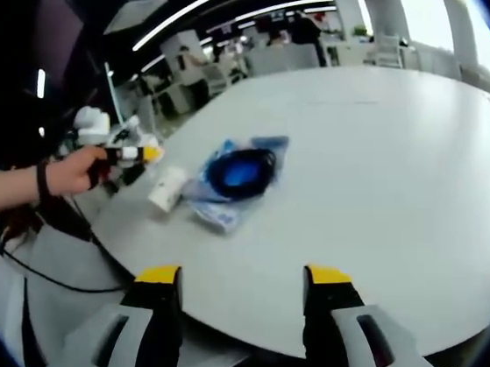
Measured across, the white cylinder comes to 0.047 metres.
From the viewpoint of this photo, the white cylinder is 0.313 metres away.
